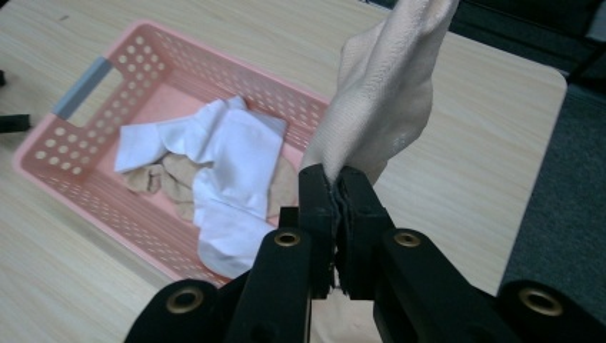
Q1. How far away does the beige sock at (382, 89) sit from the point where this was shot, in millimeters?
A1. The beige sock at (382, 89) sits 92 mm from the camera.

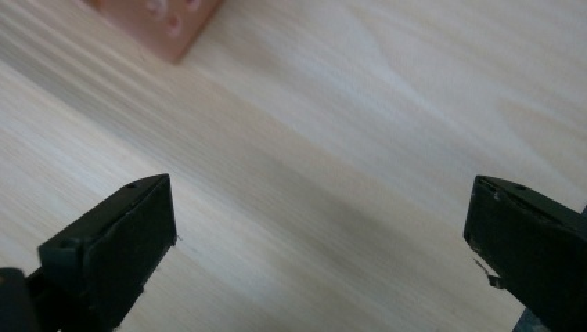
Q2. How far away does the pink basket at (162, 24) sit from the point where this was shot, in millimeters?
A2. The pink basket at (162, 24) sits 124 mm from the camera.

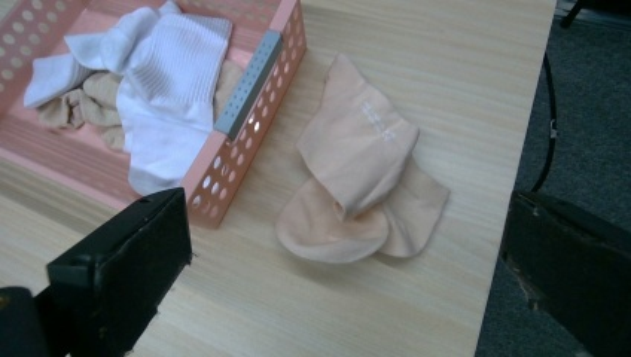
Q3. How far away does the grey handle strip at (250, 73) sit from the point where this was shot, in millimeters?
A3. The grey handle strip at (250, 73) sits 204 mm from the camera.

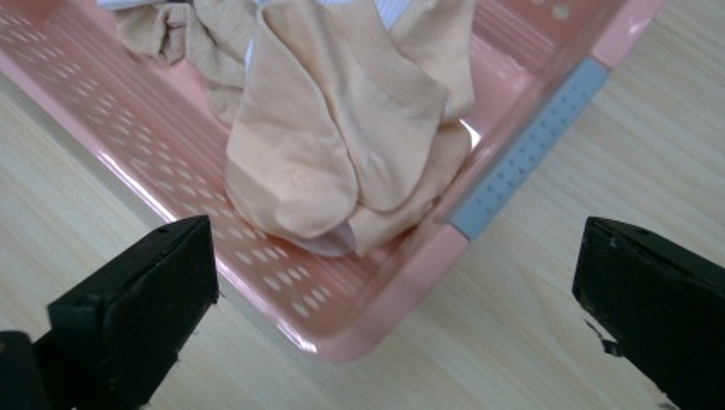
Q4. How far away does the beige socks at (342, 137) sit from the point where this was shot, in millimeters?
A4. The beige socks at (342, 137) sits 184 mm from the camera.

